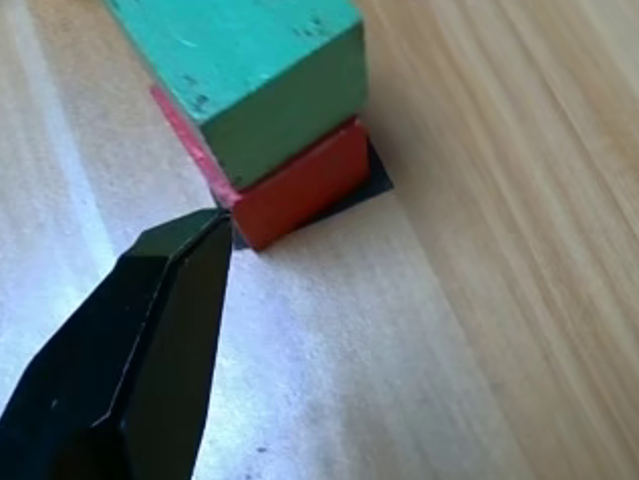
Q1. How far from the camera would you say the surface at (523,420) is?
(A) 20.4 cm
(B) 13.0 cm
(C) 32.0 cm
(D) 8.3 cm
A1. (A) 20.4 cm

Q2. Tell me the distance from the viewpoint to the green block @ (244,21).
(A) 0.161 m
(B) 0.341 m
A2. (A) 0.161 m

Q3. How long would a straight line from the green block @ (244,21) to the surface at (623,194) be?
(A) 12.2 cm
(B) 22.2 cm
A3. (A) 12.2 cm

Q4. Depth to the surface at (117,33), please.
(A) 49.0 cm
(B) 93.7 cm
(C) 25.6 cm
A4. (C) 25.6 cm

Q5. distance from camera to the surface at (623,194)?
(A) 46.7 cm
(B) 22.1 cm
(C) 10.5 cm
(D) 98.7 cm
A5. (B) 22.1 cm

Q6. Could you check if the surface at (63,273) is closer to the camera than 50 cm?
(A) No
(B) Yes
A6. (B) Yes

